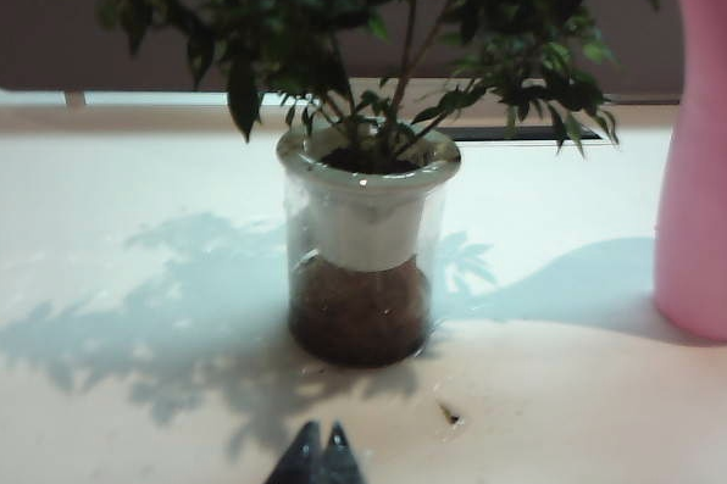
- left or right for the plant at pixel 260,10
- left
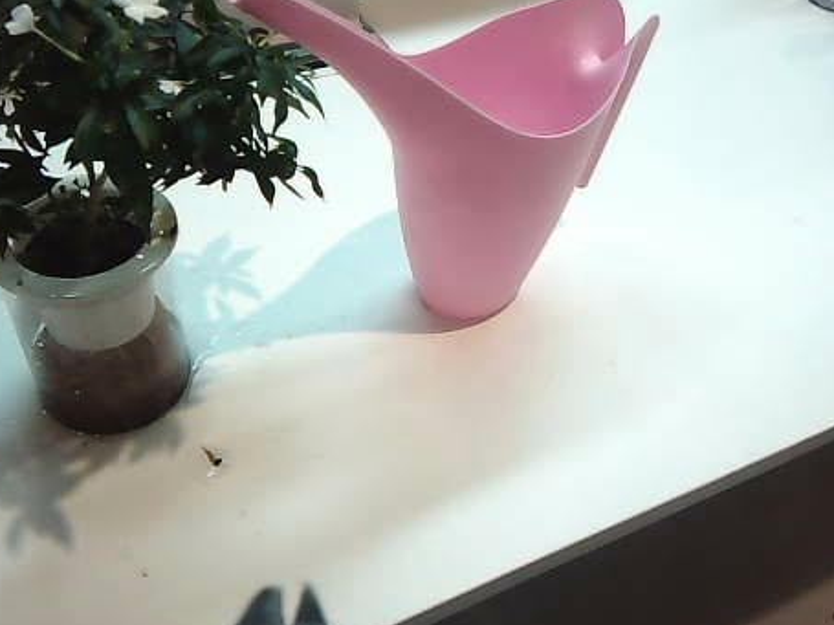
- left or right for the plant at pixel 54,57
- left
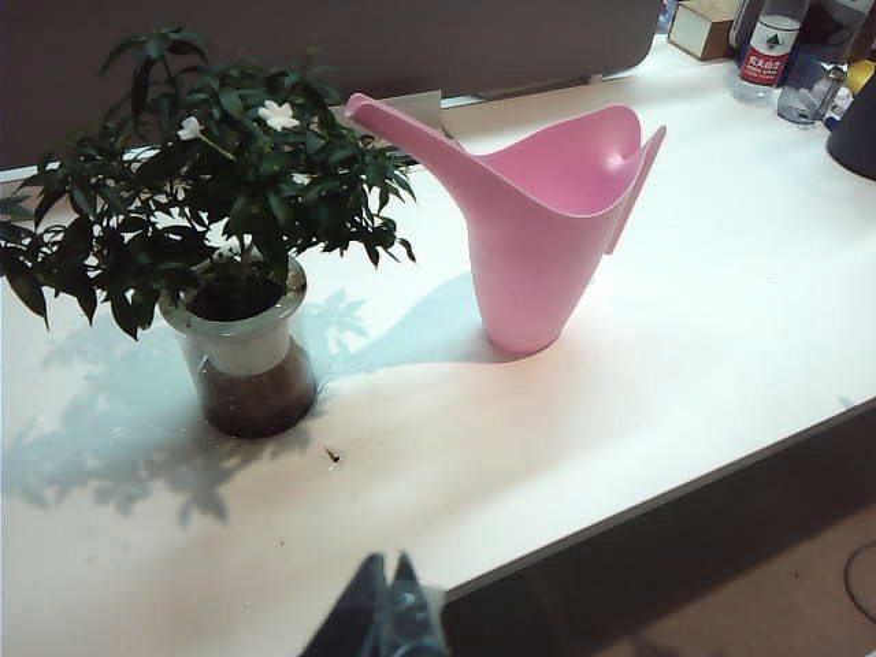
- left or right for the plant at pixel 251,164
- left
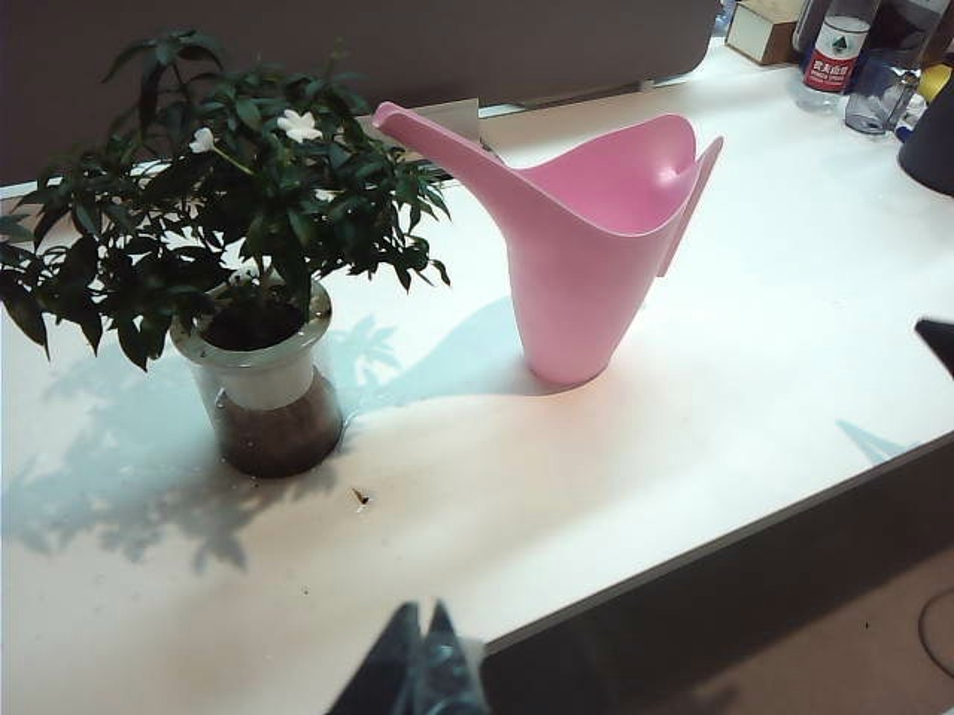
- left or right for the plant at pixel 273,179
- left
